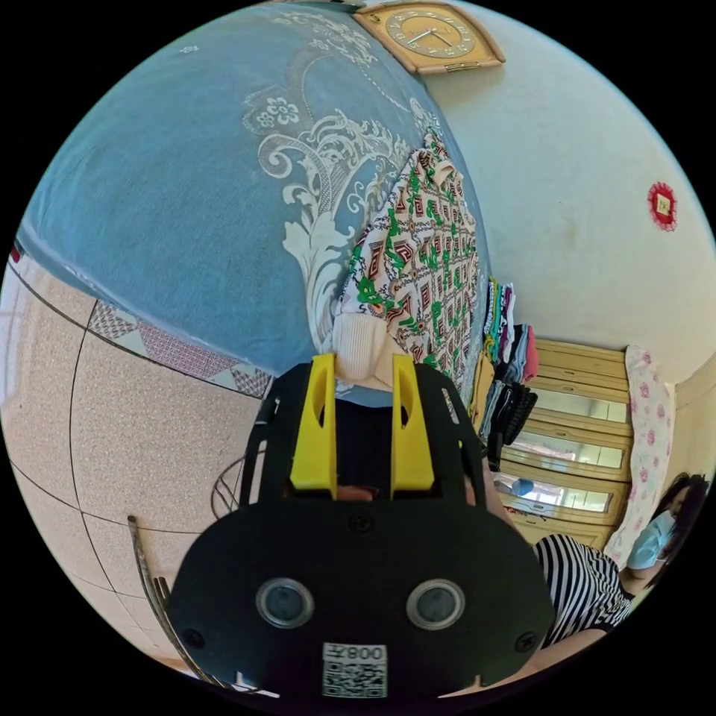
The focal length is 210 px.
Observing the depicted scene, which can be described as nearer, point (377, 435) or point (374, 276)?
point (374, 276)

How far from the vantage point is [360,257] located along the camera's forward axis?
19.4cm

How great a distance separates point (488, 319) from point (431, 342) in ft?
2.863

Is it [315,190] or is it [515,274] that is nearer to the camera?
[315,190]

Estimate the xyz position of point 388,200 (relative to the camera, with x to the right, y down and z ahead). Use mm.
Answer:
(38, -224, 235)

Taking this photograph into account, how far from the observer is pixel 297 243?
15.6cm

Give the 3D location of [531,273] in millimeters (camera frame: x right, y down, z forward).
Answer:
(1125, -593, 1026)

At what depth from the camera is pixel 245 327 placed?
145 mm

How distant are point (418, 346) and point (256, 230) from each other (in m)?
0.276

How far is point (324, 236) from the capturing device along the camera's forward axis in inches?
6.93

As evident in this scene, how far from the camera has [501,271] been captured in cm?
113.9

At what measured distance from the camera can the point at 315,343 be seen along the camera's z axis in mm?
193

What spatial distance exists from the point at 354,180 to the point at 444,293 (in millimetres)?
340

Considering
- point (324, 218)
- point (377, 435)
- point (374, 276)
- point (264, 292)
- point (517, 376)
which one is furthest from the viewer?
point (517, 376)

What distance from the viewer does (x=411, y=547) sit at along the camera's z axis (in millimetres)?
41

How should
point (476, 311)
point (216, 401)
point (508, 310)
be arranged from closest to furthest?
point (216, 401)
point (476, 311)
point (508, 310)

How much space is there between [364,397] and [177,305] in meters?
0.244

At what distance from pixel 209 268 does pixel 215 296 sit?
2.0 cm

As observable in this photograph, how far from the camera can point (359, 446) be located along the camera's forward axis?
1.328ft

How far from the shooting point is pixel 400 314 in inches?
10.74

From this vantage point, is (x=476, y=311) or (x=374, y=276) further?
(x=476, y=311)

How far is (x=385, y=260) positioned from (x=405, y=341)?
4.63 inches

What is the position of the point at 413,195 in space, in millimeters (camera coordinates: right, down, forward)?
(91, -290, 285)
